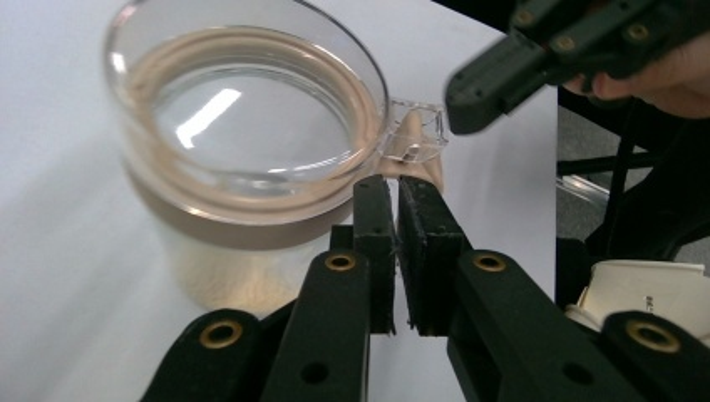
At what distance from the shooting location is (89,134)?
0.20 m

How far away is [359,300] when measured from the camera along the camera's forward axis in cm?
6.2

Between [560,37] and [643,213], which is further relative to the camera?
[643,213]

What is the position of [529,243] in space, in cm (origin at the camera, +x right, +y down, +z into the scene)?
(11.4, 2.8, 23.4)

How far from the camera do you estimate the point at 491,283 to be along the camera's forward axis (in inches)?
2.60

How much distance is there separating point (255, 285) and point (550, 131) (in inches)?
10.52

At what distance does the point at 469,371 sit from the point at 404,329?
0.12 meters

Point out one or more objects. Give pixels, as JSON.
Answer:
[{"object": "handle", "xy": [417, 139]}]

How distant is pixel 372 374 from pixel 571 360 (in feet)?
0.44

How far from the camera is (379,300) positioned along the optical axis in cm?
7.9

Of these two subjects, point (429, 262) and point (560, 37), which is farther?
point (560, 37)

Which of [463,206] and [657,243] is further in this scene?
[657,243]

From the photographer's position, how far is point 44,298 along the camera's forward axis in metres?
0.15

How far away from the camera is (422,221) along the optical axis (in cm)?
8.3

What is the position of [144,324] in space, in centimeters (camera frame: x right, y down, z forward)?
(-9.0, 5.3, 15.5)

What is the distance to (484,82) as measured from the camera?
0.14 metres

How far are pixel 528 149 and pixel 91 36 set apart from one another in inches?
12.52

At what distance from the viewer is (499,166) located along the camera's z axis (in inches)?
10.42
